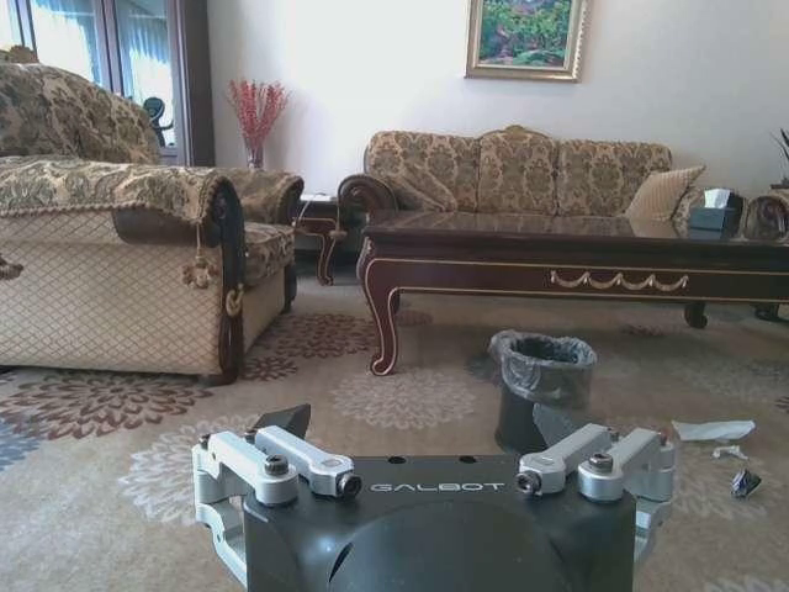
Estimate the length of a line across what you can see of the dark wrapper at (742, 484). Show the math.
Real size ≈ 6.7 cm
Edge pixels: (732, 495), (754, 473)
Size in pixels = √((754 − 732)² + (495 − 473)²) = 31 px
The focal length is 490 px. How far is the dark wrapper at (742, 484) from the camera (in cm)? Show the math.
Depth = focal length × real size ÷ size in pixels = 490 × 6.7 ÷ 31 = 105.9 cm
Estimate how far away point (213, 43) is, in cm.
332.1
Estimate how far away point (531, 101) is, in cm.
340.6
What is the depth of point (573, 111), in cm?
341.6
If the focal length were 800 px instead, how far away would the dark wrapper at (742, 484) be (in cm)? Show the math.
Depth = focal length × real size ÷ size in pixels = 800 × 6.7 ÷ 31 = 172.9 cm
